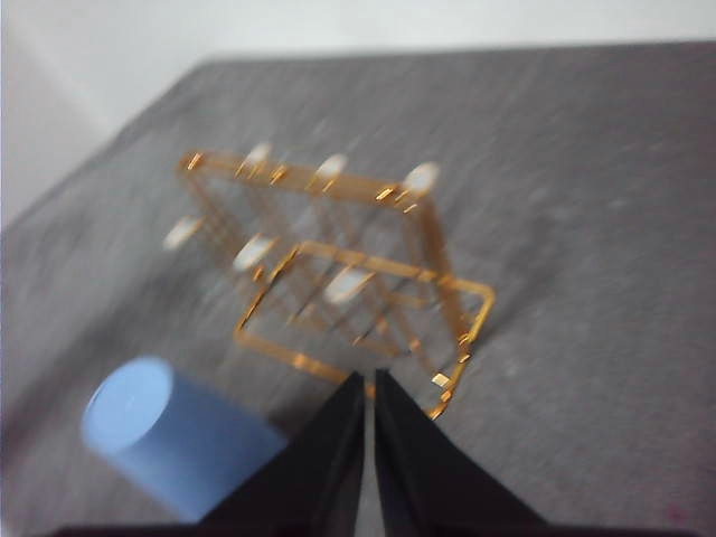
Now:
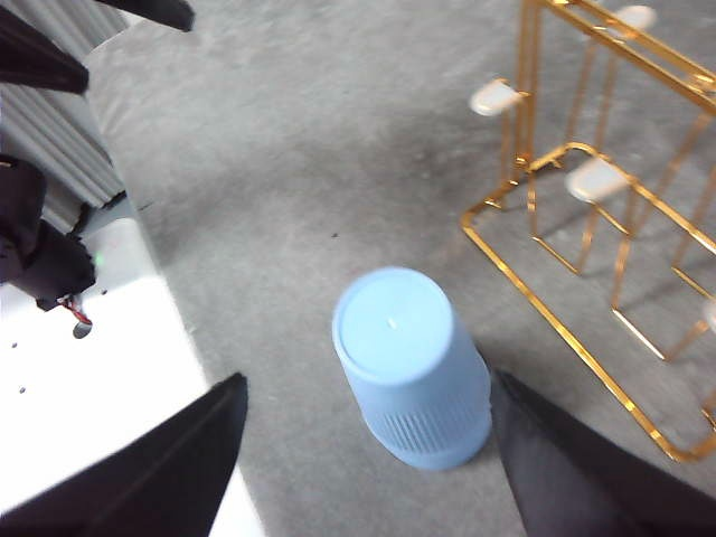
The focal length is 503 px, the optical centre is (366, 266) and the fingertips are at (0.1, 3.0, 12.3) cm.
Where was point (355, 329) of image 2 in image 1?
[102, 418]
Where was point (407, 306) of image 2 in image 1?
[137, 386]
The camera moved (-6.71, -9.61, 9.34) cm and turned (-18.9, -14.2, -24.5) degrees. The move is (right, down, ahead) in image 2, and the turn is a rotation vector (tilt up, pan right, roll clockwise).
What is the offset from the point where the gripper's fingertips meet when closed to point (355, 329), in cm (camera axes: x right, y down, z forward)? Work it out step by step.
Match in image 1: (102, 418)
Lens distortion: small
With the camera's turn undone = (102, 418) rotated by (18.9, 14.2, 24.5) degrees = (244, 161)
Disparity in y = 161 - 329 = -168 px
Pixels from centre = 161 - 266 = -105 px
Depth = (focal length * move down - pixels from centre * move ahead) / disparity = (503 * (-9.61) - (-105) * 9.34) / (-168) = (-4833.83 - (-980.7)) / (-168) = -3853.13 / (-168) = 22.9 cm
Right of the camera = (x - centre x) * depth / focal length = (355 - 366) * 22.9 / 503 = -0.5 cm
Down from the camera = (y - centre y) * depth / focal length = (329 - 266) * 22.9 / 503 = 2.9 cm
Offset = (right, down, depth) - fingertips = (-0.5, 2.9, 22.9) - (0.1, 3.0, 12.3) = (-0.6, -0.1, 10.6) cm
Would the fingertips close on that exact spot? no
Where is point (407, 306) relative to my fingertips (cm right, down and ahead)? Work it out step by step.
Match in image 1: (137, 386)
Lens distortion: small
With the camera's turn undone = (137, 386) rotated by (18.9, 14.2, 24.5) degrees = (279, 147)
Disparity in y = 147 - 306 = -159 px
Pixels from centre = 147 - 266 = -119 px
Depth = (focal length * move down - pixels from centre * move ahead) / disparity = (503 * (-9.61) - (-119) * 9.34) / (-159) = (-4833.83 - (-1111.46)) / (-159) = -3722.37 / (-159) = 23.4 cm
Right of the camera = (x - centre x) * depth / focal length = (407 - 366) * 23.4 / 503 = 1.9 cm
Down from the camera = (y - centre y) * depth / focal length = (306 - 266) * 23.4 / 503 = 1.9 cm
Offset = (right, down, depth) - fingertips = (1.9, 1.9, 23.4) - (0.1, 3.0, 12.3) = (1.8, -1.1, 11.1) cm
Would the fingertips close on that exact spot? no
